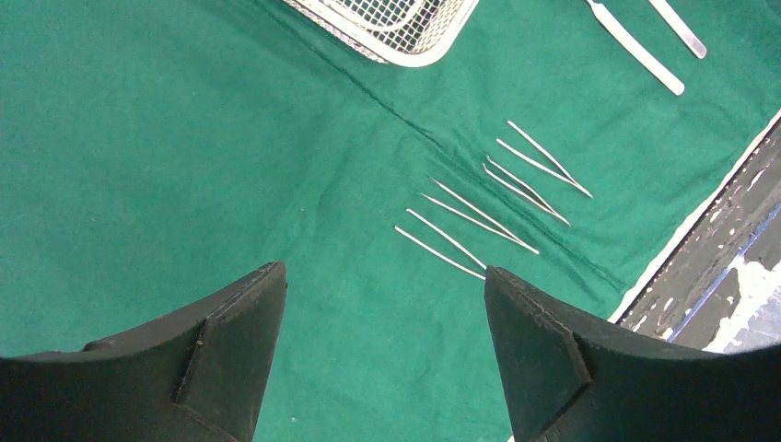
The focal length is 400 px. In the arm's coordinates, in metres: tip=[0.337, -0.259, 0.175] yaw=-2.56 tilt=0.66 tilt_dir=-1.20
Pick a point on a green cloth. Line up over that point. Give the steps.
Green cloth: at (218, 147)
Going straight down, the gripper lands at: (352, 200)
Error right in the picture ~ -0.091 m
Error up in the picture ~ 0.040 m
Picture right, in the arm's axes = (cos(yaw), sin(yaw)) = (cos(-2.56), sin(-2.56)) = (-0.836, -0.549)
Picture up, in the arm's axes = (-sin(yaw), cos(yaw)) = (0.549, -0.836)
Move = error right * picture right + error up * picture up = -0.091 * (-0.836, -0.549) + 0.040 * (0.549, -0.836) = (0.098, 0.017) m
New position = tip + move = (0.337, -0.259) + (0.098, 0.017) = (0.435, -0.242) m
Length of the move = sqrt(0.098**2 + 0.017**2) = 0.099 m
Lined up to begin with (within 0.02 m)? 0.099 >= 0.02, so no
